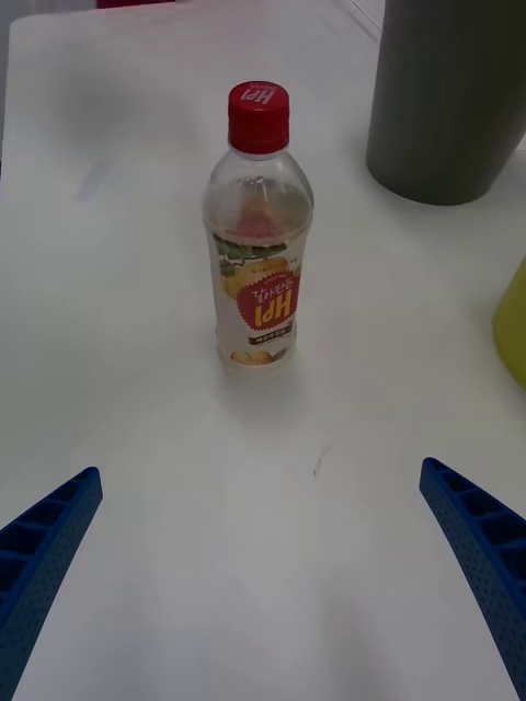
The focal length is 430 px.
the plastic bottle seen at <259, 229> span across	6 centimeters.
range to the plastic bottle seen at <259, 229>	24 centimeters.
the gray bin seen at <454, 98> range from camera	39 centimeters.
